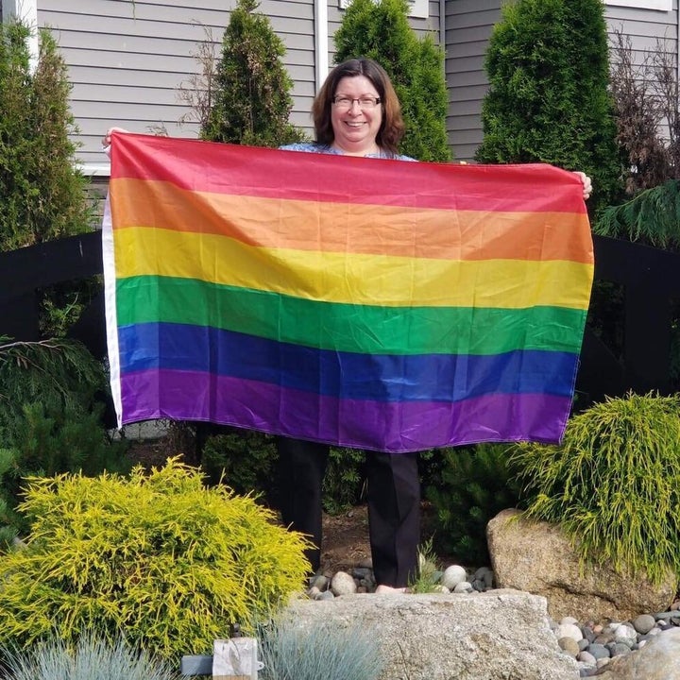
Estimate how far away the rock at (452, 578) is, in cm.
452.7
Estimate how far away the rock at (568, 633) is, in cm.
421.1
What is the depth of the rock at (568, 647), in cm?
409.4
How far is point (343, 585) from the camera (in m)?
4.47
